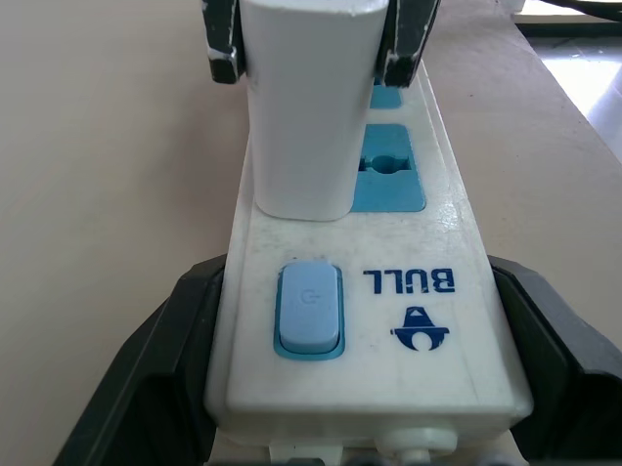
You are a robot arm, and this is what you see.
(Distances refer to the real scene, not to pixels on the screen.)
Query: Can you estimate how far the spot at pixel [372, 411] is from the spot at pixel [288, 239]?
Result: 4.0 centimetres
Query: Can you estimate how far the spot at pixel [517, 394] is from the spot at pixel [426, 268]?
Result: 2.9 centimetres
Query: Can you estimate how far the spot at pixel [534, 77] is from the spot at pixel [436, 342]?
Result: 15.2 centimetres
